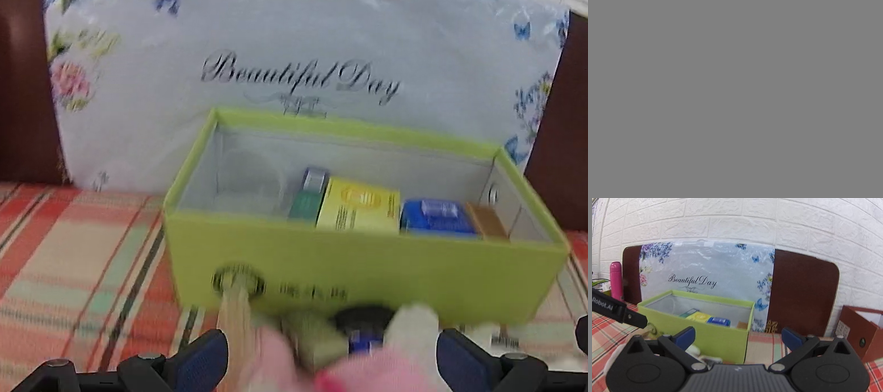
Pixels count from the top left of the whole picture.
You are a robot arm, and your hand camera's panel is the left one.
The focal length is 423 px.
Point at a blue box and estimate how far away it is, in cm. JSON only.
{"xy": [438, 217], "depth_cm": 33.3}
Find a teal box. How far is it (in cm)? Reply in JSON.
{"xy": [307, 203], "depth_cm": 35.6}
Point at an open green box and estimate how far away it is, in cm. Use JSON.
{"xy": [367, 271], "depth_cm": 27.1}
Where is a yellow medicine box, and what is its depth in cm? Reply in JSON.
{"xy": [359, 206], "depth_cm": 35.7}
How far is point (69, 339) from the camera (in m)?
0.25
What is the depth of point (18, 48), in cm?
30.1
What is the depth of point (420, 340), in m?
0.23
